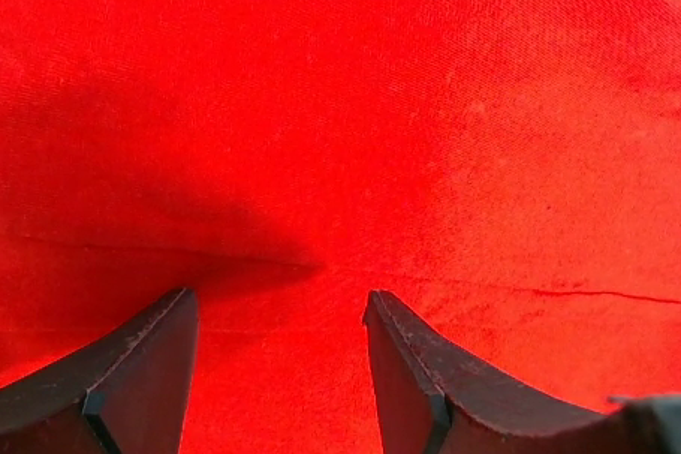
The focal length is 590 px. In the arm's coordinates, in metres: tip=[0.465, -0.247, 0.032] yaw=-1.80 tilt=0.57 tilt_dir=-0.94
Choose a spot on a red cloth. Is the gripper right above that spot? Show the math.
Red cloth: pixel (288, 92)
Spot straight below the gripper: (266, 278)
Gap right in the image ~ 0.006 m
Gap up in the image ~ 0.051 m
Image right, in the arm's axes = (cos(yaw), sin(yaw)) = (cos(-1.80), sin(-1.80)) = (-0.227, -0.974)
Image up, in the arm's axes = (-sin(yaw), cos(yaw)) = (0.974, -0.227)
Move = gap right * image right + gap up * image up = 0.006 * (-0.227, -0.974) + 0.051 * (0.974, -0.227) = (0.048, -0.017) m
Goal = tip + move = (0.465, -0.247) + (0.048, -0.017) = (0.513, -0.264) m
Length of the move = sqrt(0.048**2 + (-0.017)**2) = 0.051 m
Lined up (within 0.02 m)? 0.051 >= 0.02, so no
